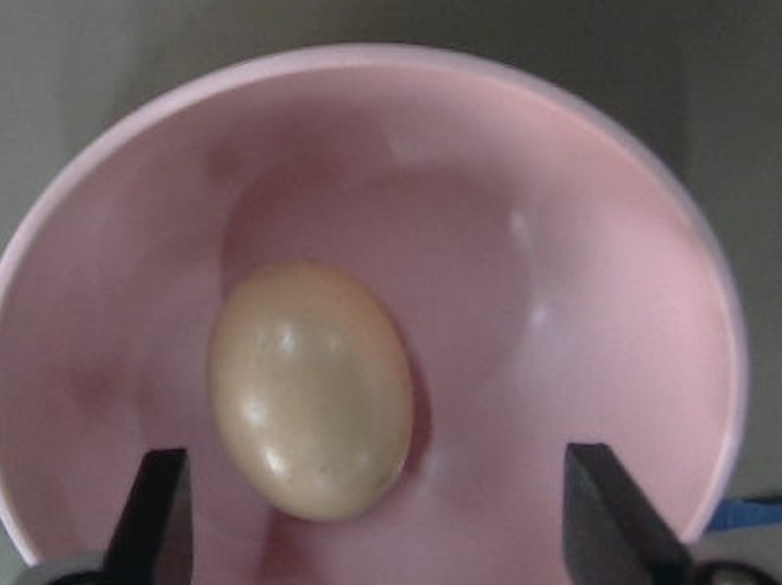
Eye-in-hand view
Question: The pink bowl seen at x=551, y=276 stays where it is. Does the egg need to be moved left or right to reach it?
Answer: right

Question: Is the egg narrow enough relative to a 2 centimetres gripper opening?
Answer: no

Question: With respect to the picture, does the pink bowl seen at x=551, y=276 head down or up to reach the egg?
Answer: down

